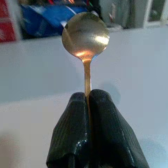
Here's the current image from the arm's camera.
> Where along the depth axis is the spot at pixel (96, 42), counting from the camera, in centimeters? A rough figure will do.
13 cm
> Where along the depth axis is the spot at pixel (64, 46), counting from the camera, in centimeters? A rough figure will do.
14 cm
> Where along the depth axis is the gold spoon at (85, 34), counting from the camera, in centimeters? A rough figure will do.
13 cm
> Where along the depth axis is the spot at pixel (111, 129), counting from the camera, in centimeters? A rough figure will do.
6 cm
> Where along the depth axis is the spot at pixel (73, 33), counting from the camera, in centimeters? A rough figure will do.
13 cm
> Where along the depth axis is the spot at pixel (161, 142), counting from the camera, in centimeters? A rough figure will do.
18 cm
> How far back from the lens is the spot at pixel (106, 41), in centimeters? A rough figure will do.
13 cm
